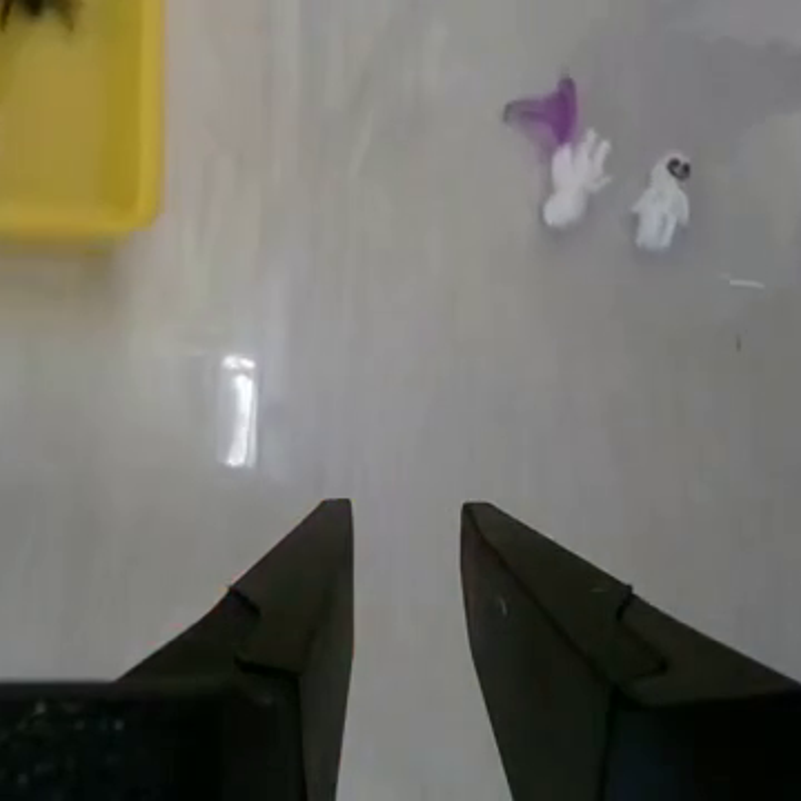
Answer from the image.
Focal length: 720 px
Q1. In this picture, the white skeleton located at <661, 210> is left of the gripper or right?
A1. My answer: right.

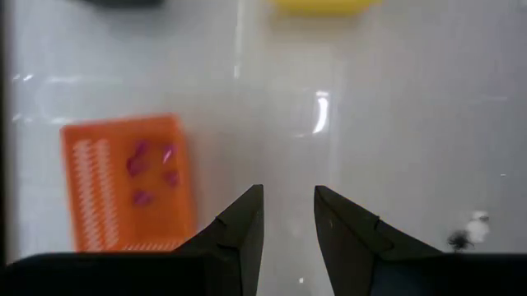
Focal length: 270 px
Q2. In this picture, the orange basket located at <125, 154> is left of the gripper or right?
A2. My answer: left.

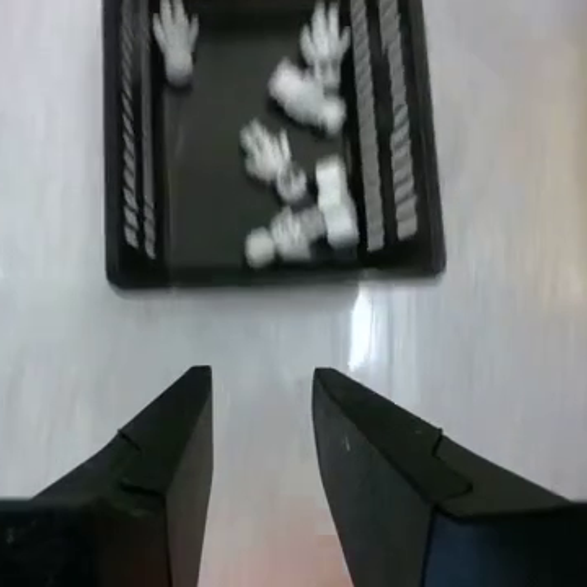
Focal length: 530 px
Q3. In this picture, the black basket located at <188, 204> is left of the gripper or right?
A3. My answer: left.

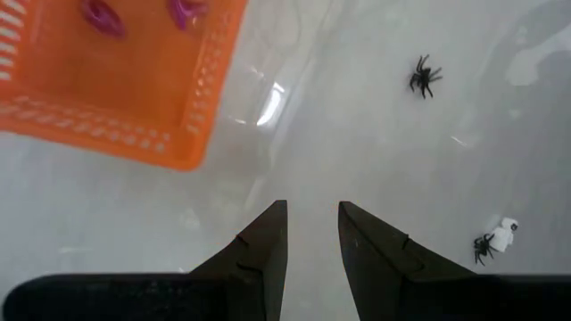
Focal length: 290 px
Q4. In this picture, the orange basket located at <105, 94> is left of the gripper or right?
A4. My answer: left.

